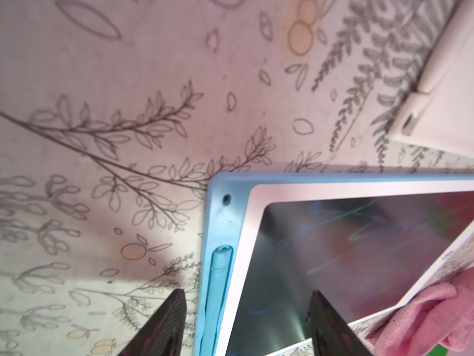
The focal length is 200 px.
Question: State the lateral offset of the blue stylus near [219, 277] with respect to the gripper tips.
Answer: It comes to 1.7 cm to the left.

Question: What advance is still needed to bring the fingertips level with the blue stylus near [219, 277]?
Answer: Around 0.8 cm forward.

